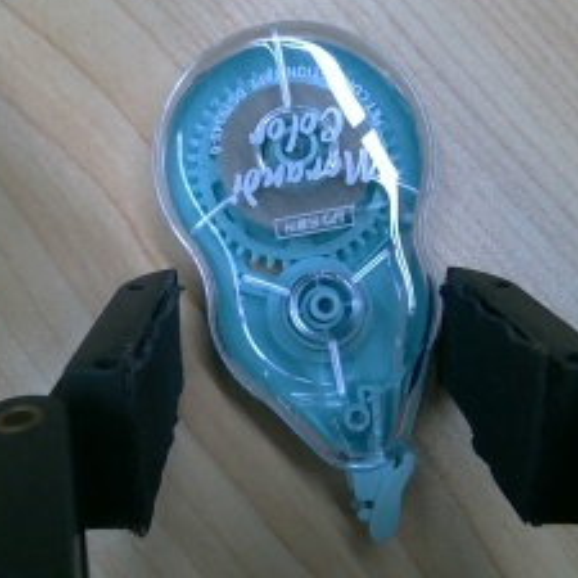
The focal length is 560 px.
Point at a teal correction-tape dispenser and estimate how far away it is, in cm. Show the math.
Pixel: (294, 160)
Edge pixels: (284, 23), (307, 439)
Apparent size = √((307 - 284)² + (439 - 23)²) = 417 px
Actual size ≈ 7.7 cm
Distance = focal length × actual size / apparent size = 560 × 7.7 / 417 = 10.3 cm
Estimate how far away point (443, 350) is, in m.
0.093
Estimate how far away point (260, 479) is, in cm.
10.6
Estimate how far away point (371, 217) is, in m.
0.101
